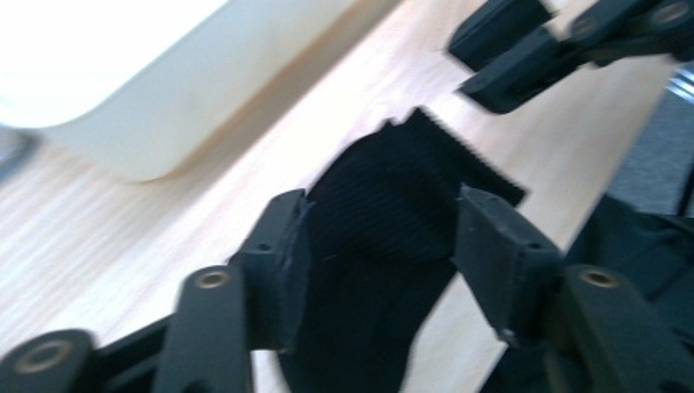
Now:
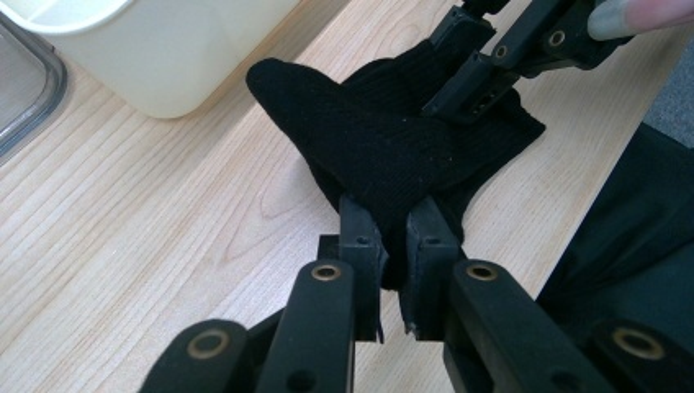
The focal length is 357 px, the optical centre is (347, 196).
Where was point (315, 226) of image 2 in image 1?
hidden
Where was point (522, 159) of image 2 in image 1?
hidden
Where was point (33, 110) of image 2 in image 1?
[3, 161]
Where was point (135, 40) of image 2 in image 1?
[111, 123]
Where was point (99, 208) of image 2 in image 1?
[64, 268]
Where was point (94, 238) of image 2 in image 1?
[56, 299]
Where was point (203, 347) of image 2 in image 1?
on the gripper
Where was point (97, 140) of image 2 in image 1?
[68, 196]
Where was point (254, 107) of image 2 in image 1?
[228, 172]
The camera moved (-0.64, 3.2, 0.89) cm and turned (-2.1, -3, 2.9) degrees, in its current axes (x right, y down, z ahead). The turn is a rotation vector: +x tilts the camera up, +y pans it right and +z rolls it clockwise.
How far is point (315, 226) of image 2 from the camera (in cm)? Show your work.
In image 1: hidden, so can't triangulate
Estimated depth: about 17.9 cm
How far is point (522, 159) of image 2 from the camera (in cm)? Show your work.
In image 1: hidden, so can't triangulate
Estimated depth: about 18.4 cm
